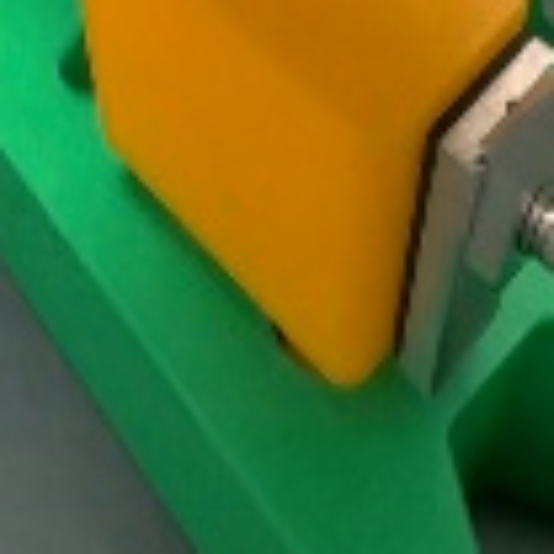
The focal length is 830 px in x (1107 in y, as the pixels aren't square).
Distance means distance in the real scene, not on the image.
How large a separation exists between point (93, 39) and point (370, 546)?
3.07 inches

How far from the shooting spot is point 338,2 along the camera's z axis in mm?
112

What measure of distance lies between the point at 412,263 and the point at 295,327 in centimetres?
2.1

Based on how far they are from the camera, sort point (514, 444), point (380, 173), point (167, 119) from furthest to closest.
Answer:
point (514, 444) > point (167, 119) > point (380, 173)

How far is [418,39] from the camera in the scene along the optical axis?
0.11m

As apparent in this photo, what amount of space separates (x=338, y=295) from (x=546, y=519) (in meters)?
0.09

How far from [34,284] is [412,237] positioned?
107mm

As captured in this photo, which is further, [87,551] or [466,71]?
[87,551]

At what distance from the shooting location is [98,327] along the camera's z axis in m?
0.16

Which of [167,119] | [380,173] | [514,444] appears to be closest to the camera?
[380,173]

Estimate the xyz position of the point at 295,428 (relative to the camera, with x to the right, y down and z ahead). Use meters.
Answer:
(0.003, 0.019, 0.138)

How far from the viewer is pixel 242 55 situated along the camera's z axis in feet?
0.37

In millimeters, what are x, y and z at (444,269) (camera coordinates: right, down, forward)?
(24, -1, 119)

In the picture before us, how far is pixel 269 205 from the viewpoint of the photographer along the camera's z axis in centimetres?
12.3

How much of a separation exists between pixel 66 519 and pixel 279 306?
7.9 centimetres

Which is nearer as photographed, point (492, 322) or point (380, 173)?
point (380, 173)

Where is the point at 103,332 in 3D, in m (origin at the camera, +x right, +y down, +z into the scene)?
(-0.034, 0.008, 0.163)

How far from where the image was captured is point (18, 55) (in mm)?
180

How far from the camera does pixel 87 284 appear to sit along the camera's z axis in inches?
6.25

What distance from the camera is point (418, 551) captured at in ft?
0.42

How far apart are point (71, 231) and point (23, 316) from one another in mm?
61

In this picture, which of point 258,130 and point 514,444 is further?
point 514,444

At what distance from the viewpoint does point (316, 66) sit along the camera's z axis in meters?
0.11
